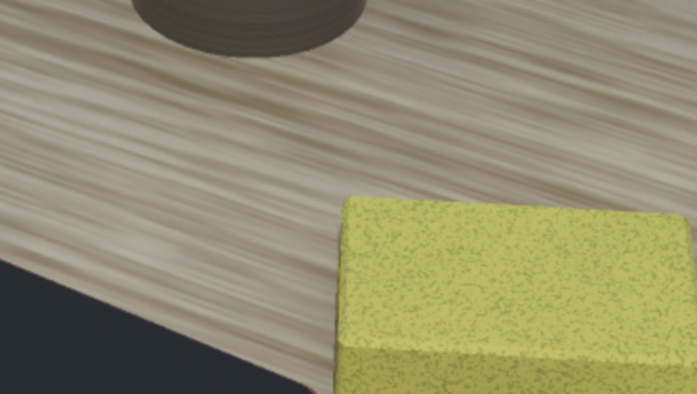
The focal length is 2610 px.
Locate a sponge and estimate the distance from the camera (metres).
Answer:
(517, 324), 0.754 metres

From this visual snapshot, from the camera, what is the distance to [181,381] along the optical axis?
770 mm

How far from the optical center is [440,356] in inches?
29.43

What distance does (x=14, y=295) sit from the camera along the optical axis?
0.796 meters

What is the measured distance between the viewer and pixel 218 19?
905 mm

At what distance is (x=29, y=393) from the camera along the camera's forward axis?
762mm

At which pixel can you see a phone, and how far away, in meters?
(61,389), 0.764 meters
